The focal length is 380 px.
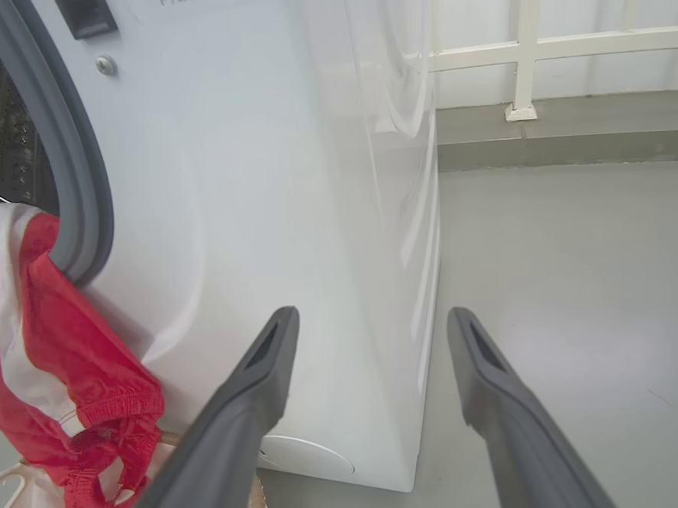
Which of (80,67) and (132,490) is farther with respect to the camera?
(132,490)

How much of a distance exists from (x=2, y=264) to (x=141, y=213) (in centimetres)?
15.5

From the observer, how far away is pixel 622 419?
430mm

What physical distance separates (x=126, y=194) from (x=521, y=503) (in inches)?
9.83

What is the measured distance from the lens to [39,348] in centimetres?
28.9

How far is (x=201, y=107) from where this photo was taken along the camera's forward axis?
0.16 metres

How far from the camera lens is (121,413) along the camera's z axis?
0.31 meters

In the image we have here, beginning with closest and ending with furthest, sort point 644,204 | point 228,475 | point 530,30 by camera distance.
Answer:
point 228,475 < point 644,204 < point 530,30

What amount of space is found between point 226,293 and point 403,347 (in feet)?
0.53

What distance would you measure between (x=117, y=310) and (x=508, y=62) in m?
1.12

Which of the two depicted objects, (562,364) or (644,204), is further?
(644,204)

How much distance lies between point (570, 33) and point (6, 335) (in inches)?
49.50

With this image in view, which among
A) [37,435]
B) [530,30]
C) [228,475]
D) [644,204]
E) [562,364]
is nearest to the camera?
[228,475]

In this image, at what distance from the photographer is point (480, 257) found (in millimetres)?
733

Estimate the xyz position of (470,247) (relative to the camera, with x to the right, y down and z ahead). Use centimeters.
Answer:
(27.2, -1.3, 76.3)

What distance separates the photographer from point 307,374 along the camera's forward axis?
0.27 meters

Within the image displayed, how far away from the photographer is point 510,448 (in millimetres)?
63

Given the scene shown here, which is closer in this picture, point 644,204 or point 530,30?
point 644,204

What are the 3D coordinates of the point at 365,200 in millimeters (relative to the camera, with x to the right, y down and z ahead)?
(14, -29, 202)

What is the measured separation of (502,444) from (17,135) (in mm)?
741

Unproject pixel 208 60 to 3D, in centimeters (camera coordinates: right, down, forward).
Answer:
(-4.9, -7.2, 14.9)

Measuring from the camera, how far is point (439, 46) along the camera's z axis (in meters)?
1.03

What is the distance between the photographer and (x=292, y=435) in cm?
34.8
